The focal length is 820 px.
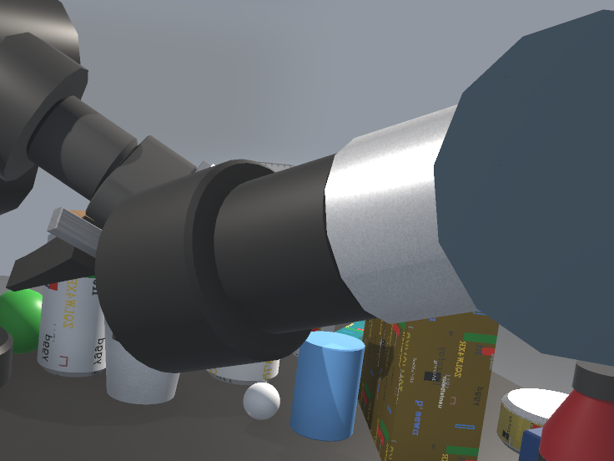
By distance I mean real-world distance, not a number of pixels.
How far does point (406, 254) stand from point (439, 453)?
0.369 meters

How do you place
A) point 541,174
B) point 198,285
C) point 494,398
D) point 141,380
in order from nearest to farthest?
point 541,174 < point 198,285 < point 141,380 < point 494,398

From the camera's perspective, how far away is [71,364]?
0.673 m

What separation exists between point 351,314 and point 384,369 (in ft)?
1.171

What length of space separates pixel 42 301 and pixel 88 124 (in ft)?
0.979

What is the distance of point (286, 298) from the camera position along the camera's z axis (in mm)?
275

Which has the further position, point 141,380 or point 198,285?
point 141,380

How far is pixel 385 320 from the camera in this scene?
26.6cm

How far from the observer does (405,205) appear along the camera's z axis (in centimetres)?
23.6

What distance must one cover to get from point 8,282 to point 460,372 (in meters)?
0.319

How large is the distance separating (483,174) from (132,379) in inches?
19.29

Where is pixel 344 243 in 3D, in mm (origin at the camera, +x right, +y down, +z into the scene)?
(11, 4, 250)

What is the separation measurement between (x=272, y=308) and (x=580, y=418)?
21.9 centimetres

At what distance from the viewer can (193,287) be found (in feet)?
0.925

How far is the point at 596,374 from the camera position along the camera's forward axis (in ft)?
1.380

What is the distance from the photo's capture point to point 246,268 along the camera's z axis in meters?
0.278

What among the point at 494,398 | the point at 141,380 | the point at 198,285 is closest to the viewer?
the point at 198,285

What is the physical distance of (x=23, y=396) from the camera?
0.627 meters

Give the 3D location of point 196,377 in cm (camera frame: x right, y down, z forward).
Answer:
(-9.7, 12.8, 72.1)

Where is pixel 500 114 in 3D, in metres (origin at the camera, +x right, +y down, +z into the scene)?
(0.046, -0.027, 0.194)

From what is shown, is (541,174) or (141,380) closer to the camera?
(541,174)

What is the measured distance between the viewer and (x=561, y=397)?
680 mm
